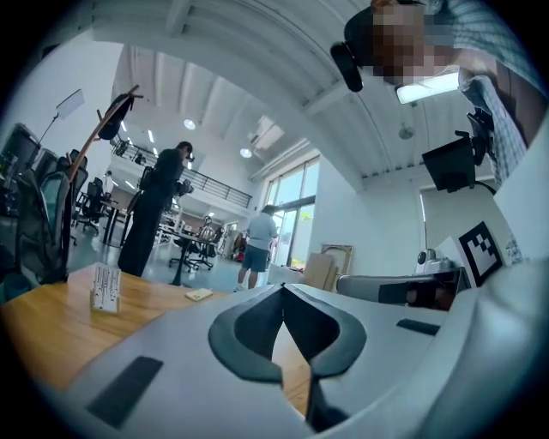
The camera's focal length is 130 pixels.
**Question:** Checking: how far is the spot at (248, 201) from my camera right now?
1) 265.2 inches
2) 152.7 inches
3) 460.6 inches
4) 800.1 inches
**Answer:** 1

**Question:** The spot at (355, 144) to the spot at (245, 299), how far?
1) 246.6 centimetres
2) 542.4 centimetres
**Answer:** 1

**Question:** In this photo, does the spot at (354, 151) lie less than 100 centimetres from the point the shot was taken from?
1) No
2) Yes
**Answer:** 1

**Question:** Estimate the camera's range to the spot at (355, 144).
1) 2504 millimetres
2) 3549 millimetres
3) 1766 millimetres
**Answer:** 3

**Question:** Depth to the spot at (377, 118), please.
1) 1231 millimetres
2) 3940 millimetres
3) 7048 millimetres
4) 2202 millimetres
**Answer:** 1

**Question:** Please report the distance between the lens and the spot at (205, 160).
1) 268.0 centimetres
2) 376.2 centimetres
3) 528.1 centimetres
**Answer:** 3

